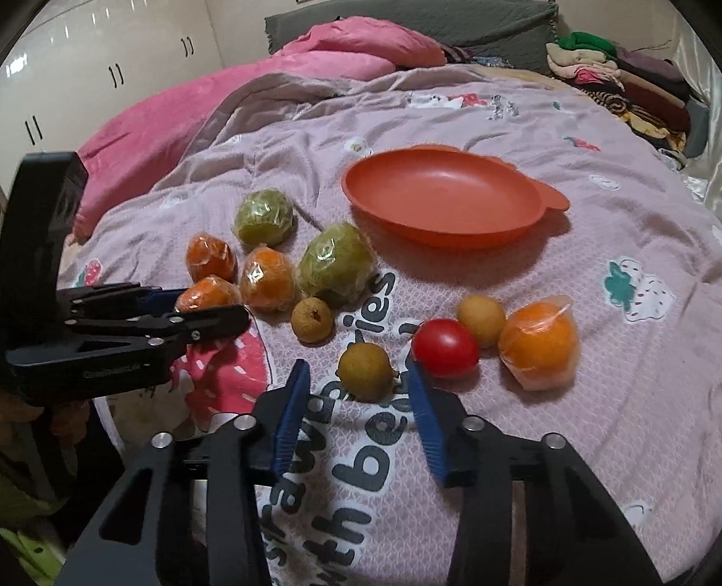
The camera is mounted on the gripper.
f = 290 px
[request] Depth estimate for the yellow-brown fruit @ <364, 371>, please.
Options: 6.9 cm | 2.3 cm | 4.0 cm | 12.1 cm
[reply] 12.1 cm
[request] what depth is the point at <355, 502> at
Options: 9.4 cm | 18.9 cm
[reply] 9.4 cm
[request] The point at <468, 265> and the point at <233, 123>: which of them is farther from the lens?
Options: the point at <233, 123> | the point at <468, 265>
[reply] the point at <233, 123>
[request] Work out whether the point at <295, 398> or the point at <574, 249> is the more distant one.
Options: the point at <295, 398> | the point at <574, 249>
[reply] the point at <574, 249>
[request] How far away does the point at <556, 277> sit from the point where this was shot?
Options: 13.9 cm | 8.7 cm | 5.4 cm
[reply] 13.9 cm
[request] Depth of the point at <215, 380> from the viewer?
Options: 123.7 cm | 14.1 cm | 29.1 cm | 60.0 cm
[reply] 14.1 cm
